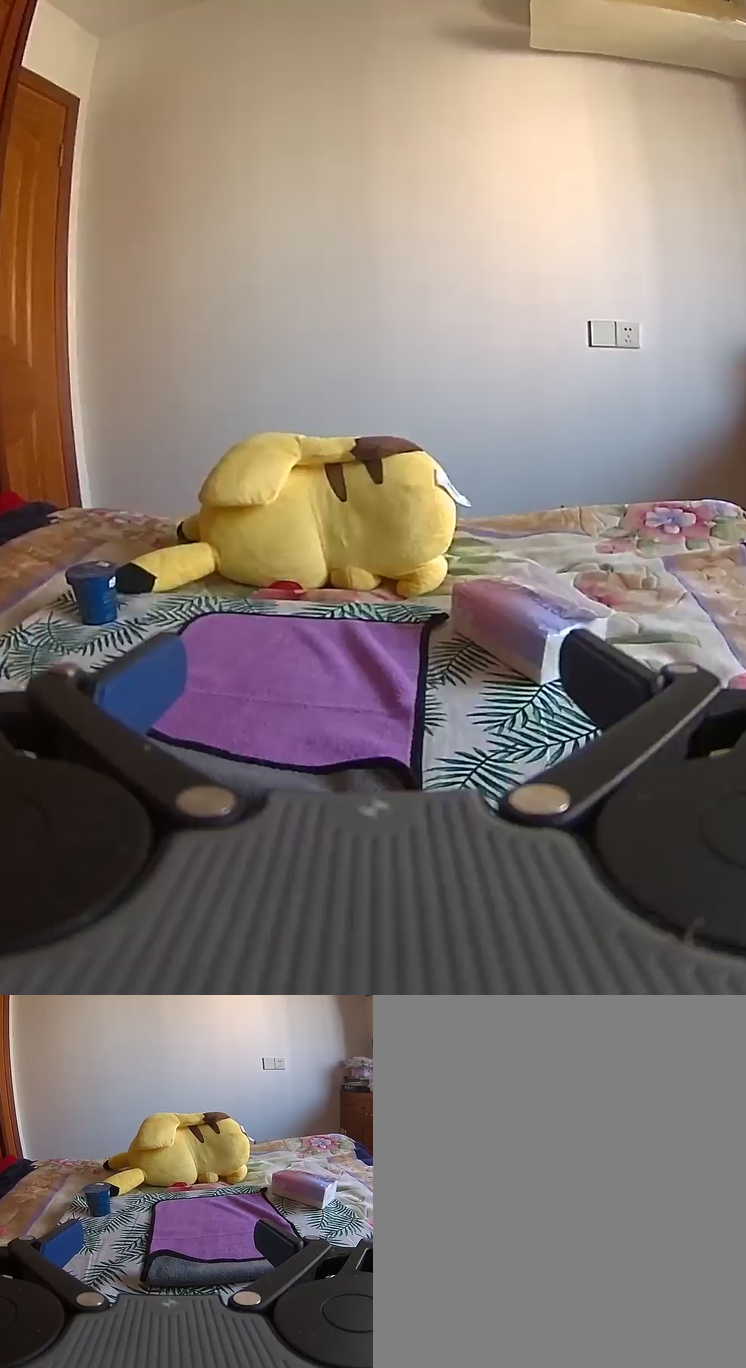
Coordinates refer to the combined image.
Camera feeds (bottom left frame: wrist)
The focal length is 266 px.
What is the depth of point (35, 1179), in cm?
82.2
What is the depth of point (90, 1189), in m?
0.61
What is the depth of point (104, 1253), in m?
0.46
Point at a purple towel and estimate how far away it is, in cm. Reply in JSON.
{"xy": [211, 1226], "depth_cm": 52.0}
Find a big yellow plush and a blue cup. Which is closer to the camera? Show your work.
Big yellow plush: pixel (189, 1155), depth ≈ 80.7 cm
Blue cup: pixel (97, 1199), depth ≈ 59.0 cm
Comparison: 59.0 < 80.7
Closer to the camera: blue cup
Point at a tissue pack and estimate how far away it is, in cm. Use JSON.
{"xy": [304, 1189], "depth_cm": 57.5}
